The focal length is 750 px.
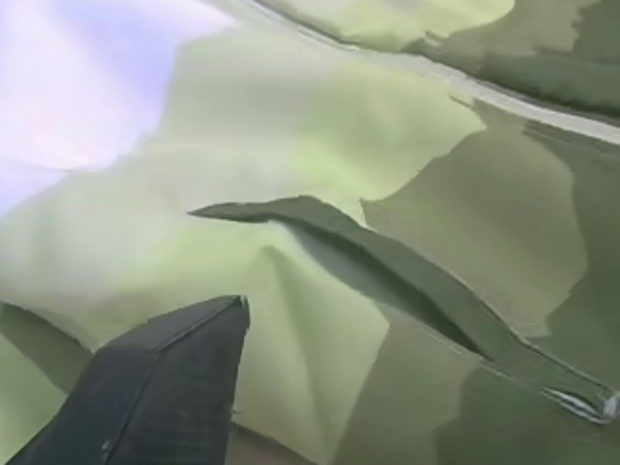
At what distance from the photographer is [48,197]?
0.155 meters

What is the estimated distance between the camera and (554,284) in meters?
0.174

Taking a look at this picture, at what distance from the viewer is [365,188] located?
0.190 meters

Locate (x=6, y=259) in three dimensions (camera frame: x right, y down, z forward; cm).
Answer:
(-5.7, 0.5, 15.1)

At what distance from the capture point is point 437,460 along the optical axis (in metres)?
0.137

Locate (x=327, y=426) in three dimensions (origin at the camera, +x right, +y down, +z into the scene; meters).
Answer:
(0.004, 0.038, 0.145)

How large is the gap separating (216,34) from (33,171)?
3.10 inches

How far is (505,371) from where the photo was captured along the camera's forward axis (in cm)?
14.2

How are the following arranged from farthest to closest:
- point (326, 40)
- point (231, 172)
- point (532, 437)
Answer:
point (326, 40), point (231, 172), point (532, 437)

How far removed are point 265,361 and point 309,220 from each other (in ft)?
0.113

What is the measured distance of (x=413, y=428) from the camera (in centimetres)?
13.9

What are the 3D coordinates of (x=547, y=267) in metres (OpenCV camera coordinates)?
(0.058, 0.009, 0.177)

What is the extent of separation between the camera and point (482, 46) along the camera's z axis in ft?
0.897

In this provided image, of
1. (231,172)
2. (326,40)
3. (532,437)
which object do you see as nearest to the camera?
(532,437)

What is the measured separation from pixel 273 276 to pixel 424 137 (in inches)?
2.81

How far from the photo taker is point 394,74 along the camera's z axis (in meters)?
0.210

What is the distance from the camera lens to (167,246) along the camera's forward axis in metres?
0.152

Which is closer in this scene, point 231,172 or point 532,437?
point 532,437

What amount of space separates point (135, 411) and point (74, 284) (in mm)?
84

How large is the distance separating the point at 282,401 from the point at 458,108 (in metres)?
0.099

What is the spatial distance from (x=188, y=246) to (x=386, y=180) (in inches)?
2.44

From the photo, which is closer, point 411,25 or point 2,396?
point 2,396
